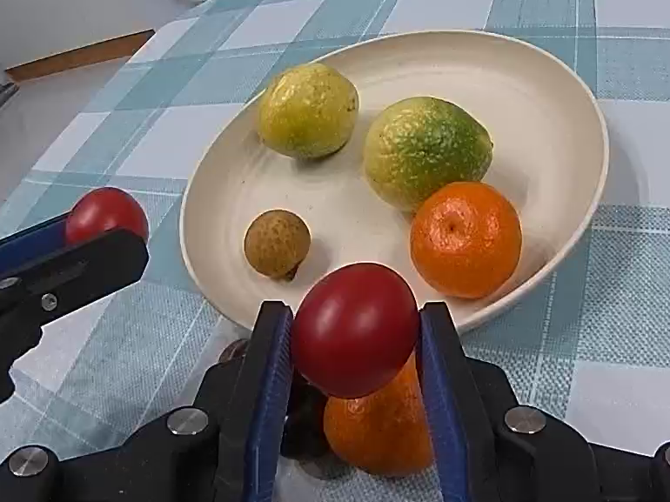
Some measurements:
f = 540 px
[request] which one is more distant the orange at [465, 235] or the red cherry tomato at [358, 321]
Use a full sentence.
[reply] Between the orange at [465, 235] and the red cherry tomato at [358, 321], the one lying at greater depth is the orange.
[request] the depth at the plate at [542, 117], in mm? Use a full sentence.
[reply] Relative to the camera, the plate at [542, 117] sits at a depth of 244 mm.
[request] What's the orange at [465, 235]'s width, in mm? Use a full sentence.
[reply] The real width of the orange at [465, 235] is roughly 39 mm.
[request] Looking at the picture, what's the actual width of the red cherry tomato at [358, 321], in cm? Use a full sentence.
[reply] The physical width of the red cherry tomato at [358, 321] comes out to 2.6 cm.
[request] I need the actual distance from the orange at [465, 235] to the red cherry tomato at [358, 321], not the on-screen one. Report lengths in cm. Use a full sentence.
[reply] The orange at [465, 235] and the red cherry tomato at [358, 321] sit about 7.7 cm from each other.
